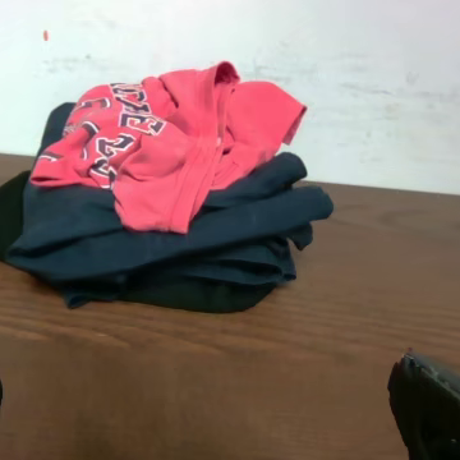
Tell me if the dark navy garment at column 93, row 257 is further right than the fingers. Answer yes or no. no
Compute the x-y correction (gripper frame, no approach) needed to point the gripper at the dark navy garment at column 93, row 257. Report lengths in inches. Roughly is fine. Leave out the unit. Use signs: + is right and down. [-3, 4]
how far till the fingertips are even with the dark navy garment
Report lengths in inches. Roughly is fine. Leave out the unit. 8
